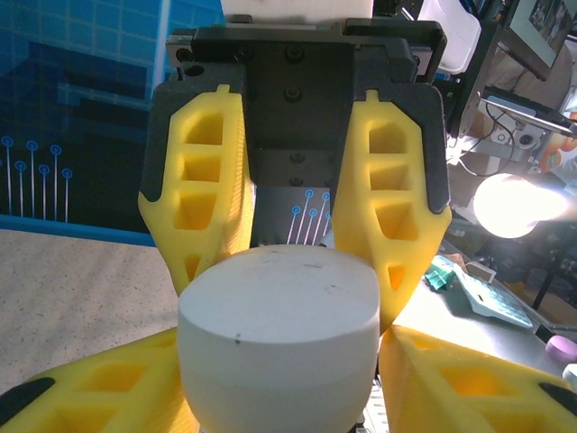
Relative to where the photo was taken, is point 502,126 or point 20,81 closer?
point 20,81

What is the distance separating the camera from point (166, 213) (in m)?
0.089

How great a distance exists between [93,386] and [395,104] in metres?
0.098

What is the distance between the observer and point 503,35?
1.628 ft

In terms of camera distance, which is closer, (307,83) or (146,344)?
(146,344)

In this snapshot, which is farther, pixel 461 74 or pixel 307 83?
pixel 461 74

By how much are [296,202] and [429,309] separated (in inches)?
12.70

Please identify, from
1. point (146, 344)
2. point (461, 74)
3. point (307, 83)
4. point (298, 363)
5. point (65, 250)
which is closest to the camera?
point (298, 363)

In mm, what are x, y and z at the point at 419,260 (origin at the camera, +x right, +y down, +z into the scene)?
(33, 11, 88)

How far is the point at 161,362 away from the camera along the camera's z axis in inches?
2.65

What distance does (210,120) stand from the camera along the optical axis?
100 millimetres

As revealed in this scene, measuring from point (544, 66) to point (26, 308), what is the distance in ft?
2.993

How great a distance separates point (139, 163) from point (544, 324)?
0.815 m

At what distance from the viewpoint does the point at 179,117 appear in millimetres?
98

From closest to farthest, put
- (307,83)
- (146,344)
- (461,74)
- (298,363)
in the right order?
(298,363) → (146,344) → (307,83) → (461,74)

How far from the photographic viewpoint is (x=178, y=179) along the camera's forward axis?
0.092 m

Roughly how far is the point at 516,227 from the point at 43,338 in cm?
78.1

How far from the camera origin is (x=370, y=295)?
0.225ft

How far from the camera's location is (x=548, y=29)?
0.586 m

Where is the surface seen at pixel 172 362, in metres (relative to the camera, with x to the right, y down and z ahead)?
(-0.022, 0.028, 0.067)

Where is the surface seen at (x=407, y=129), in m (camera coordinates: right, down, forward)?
(0.033, -0.024, 0.098)

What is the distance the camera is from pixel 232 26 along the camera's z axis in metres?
0.118

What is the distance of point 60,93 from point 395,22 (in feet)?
2.047
